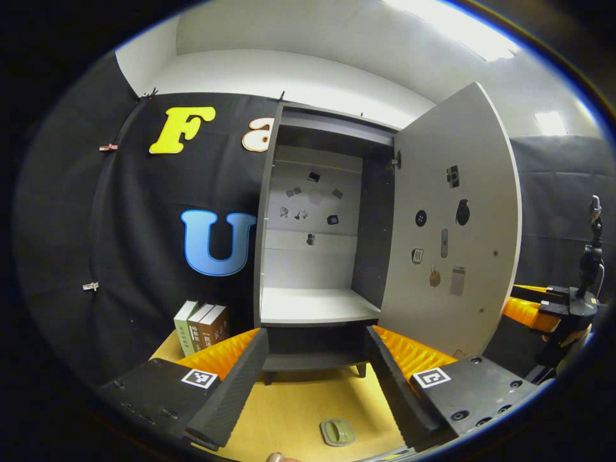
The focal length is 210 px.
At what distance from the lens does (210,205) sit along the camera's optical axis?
801 millimetres

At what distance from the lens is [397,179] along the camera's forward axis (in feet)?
1.732

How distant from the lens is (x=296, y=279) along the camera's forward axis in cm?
76.2

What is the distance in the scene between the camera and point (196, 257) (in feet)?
2.546

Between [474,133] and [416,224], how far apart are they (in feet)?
0.908

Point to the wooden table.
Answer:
(291, 410)

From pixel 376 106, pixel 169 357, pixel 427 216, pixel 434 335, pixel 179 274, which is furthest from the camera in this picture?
pixel 376 106

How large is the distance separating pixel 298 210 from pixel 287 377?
0.696m

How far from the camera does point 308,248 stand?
2.521 ft

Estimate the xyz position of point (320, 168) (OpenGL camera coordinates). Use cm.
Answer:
(4.8, 28.2, -77.8)

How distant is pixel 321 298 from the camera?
65.0cm

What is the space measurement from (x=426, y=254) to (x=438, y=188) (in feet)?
0.541

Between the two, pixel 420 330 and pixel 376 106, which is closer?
pixel 420 330

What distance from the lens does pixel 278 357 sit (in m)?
0.514

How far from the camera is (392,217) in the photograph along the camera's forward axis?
0.560 meters

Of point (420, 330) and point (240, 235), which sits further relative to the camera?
point (240, 235)

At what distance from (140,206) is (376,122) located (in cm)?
100.2

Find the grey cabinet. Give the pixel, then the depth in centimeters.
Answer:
[317, 256], 77.5 centimeters

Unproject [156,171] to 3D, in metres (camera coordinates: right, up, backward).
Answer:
(-0.691, 0.308, -0.709)
